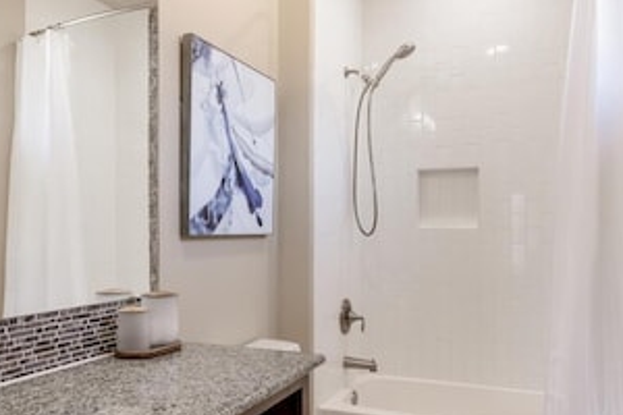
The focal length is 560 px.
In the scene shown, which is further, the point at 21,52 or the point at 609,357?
the point at 609,357

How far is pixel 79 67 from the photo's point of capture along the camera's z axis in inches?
58.1

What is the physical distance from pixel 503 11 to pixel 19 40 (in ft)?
8.05

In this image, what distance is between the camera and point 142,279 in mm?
1661

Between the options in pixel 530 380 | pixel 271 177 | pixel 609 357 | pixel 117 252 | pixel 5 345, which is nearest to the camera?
pixel 5 345

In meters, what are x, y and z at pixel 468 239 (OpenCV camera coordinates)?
(0.81, 0.18, 3.01)

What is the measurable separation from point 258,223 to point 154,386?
1.09 m

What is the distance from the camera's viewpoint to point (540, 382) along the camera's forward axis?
283 centimetres

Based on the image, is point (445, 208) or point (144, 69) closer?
point (144, 69)

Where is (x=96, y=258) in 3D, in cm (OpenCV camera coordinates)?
(-61, 15, 152)

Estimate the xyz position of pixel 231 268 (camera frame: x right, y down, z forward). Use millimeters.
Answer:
(-310, 237, 2099)

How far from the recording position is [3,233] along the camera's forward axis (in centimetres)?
121

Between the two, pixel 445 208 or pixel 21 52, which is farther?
pixel 445 208

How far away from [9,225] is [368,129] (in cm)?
221

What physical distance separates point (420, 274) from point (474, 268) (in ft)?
0.92

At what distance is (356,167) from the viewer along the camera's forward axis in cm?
307

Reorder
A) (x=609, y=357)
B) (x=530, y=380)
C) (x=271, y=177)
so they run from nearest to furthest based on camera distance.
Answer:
(x=609, y=357) → (x=271, y=177) → (x=530, y=380)

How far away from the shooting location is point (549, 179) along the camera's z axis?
9.48ft

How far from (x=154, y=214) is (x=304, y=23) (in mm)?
1250

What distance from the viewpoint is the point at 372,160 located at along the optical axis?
317 cm

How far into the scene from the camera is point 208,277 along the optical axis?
77.0 inches

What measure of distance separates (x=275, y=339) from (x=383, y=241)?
1017 mm

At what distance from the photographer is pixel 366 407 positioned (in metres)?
2.74
